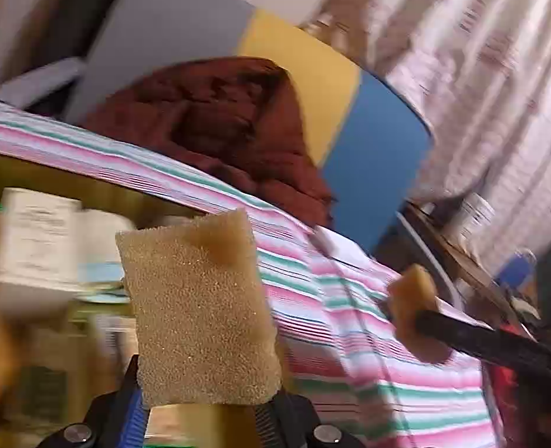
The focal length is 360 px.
How far does pixel (247,303) lie from the point of view of this shot?
=> It's about 4.4 in away.
Need depth of pixel (425,408) from the camera.
=> Approximately 14.6 in.
please estimate depth for pixel (147,237)
=> About 4.6 in.
Checking: how far is pixel (431,121) from my camera right now?
=> About 52.2 in from the camera.
Do you think pixel (339,276) or pixel (110,204) is closer to the camera?
=> Pixel (110,204), I think.
Depth of pixel (342,128) from the viewer?
=> I'd estimate 43.6 in.
What's the spatial distance between pixel (147,237) and pixel (342,128)?
=> roughly 42.0 in
